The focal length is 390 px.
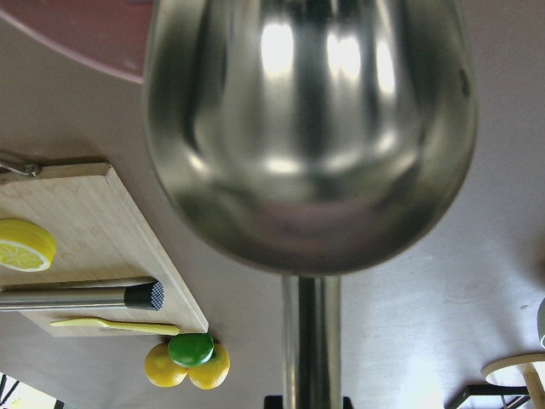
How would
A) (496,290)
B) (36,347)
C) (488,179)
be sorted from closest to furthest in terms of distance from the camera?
(488,179) → (496,290) → (36,347)

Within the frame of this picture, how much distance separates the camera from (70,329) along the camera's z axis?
564 millimetres

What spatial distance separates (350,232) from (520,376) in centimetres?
77.0

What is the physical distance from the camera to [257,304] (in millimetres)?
527

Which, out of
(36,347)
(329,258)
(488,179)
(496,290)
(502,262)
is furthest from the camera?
(36,347)

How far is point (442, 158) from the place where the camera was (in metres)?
0.13

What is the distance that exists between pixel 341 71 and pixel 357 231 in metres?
0.05

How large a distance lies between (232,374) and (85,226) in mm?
509

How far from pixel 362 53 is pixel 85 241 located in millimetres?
354

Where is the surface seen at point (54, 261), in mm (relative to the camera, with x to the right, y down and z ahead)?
(-234, 62, 421)

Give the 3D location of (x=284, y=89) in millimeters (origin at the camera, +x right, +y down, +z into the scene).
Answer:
(3, -35, 119)

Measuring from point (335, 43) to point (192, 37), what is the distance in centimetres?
4.4

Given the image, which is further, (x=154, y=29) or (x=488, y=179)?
(x=488, y=179)

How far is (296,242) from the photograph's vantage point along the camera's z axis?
0.12 metres

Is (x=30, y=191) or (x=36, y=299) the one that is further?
(x=36, y=299)

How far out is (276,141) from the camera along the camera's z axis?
119 mm

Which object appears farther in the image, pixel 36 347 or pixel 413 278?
pixel 36 347

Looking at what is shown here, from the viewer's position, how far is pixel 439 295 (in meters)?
0.49

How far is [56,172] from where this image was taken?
1.063 feet

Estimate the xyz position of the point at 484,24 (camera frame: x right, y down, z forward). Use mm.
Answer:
(125, -106, 232)

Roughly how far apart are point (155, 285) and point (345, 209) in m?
0.37

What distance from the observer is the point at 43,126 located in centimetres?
30.1

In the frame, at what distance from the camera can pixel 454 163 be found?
13.2 centimetres
